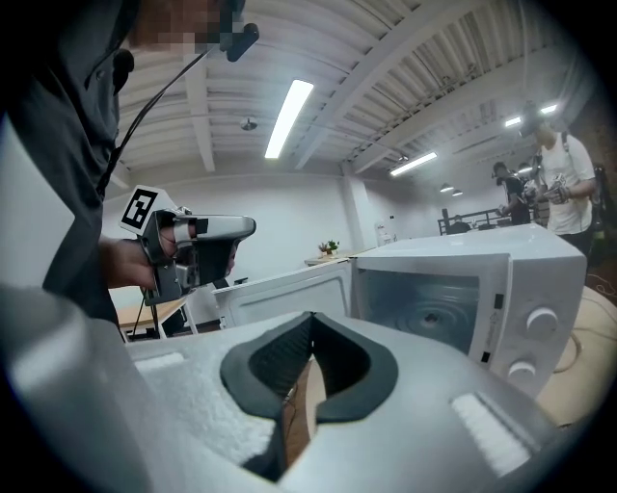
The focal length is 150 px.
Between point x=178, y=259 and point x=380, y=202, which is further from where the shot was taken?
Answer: Point x=380, y=202.
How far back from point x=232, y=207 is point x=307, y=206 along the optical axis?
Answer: 0.56 m.
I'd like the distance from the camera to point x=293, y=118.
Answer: 1.19 m.
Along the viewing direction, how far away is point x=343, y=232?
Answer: 3.19 m.
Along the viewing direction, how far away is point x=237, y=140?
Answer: 1.86 m.
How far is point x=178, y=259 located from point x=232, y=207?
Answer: 2.56 m.
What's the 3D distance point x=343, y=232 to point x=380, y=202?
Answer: 1.54 m.
